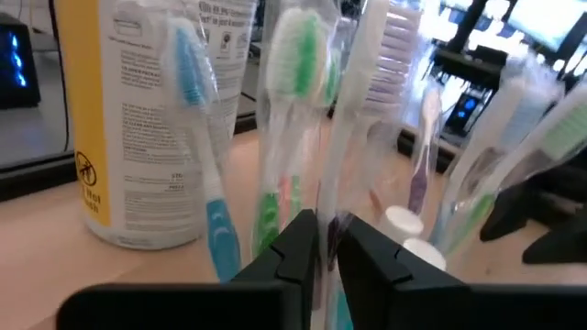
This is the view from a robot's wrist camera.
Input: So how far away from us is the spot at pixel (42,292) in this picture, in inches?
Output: 6.9 inches
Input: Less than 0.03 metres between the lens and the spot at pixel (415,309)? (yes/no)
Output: no
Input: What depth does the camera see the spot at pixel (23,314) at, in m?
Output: 0.164 metres
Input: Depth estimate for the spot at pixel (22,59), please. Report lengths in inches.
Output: 68.1 inches
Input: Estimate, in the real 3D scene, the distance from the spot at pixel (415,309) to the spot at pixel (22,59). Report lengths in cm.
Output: 243.1 centimetres
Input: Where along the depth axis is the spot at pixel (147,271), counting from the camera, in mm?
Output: 205 millimetres
